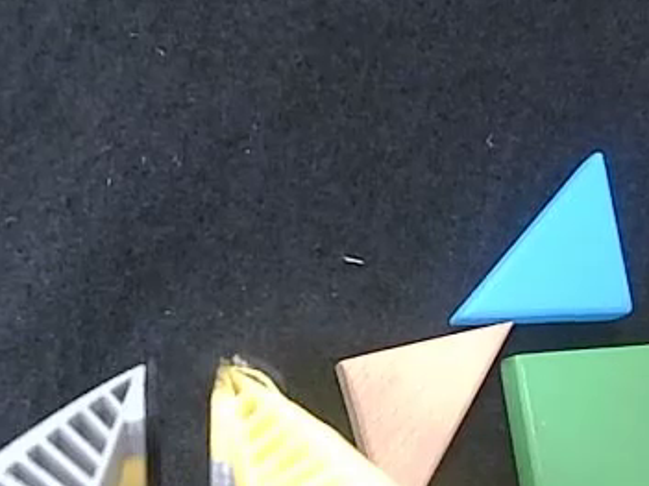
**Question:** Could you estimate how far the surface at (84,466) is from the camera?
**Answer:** About 10.7 centimetres

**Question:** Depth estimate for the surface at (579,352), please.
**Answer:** About 16.3 centimetres

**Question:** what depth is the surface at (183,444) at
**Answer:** About 15.3 centimetres

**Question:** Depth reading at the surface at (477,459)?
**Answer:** About 16.3 centimetres

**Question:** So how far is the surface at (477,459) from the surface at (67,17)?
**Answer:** About 12.1 centimetres

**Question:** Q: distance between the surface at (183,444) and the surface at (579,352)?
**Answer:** About 7.5 centimetres

